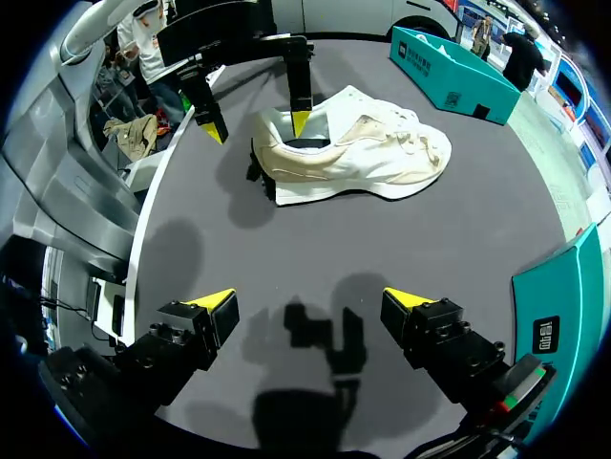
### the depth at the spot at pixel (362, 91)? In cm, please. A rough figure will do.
Roughly 40 cm.

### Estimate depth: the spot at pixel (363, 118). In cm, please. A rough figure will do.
Roughly 18 cm.

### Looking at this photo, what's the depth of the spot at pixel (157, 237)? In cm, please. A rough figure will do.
Roughly 27 cm.

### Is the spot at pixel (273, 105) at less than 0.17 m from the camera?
No.

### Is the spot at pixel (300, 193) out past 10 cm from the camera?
Yes.

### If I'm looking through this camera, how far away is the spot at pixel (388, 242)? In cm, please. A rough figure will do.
Roughly 24 cm.

